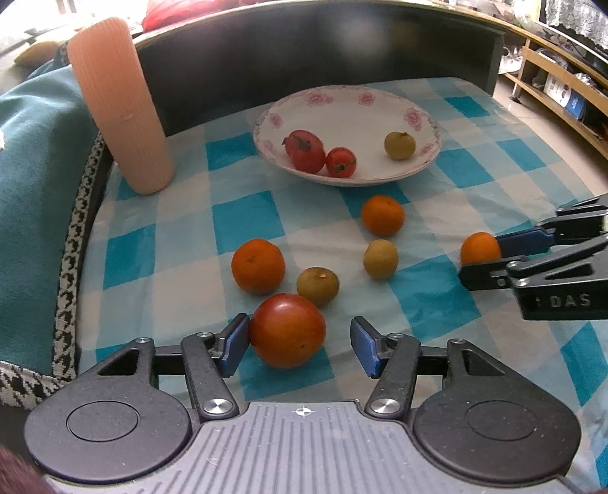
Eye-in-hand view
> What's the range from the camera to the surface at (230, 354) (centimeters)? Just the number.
10.7
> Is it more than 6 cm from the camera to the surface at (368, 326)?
Yes
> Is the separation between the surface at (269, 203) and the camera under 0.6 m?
Yes
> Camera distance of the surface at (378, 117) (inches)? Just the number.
11.1
